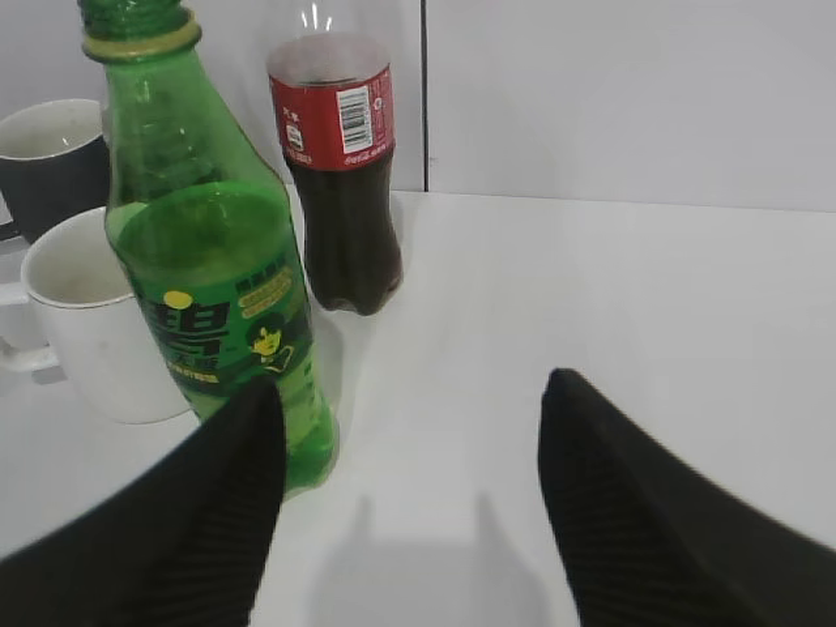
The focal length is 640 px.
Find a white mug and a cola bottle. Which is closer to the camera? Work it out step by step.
White mug: pixel (76, 288), depth ≈ 35.8 cm
Cola bottle: pixel (329, 72), depth ≈ 31.7 cm
Compare the depths: 31.7 < 35.8
Closer to the camera: cola bottle
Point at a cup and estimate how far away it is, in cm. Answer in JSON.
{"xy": [56, 140], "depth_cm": 47.5}
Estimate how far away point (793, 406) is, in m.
0.333
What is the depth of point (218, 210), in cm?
21.0
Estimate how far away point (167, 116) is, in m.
0.191
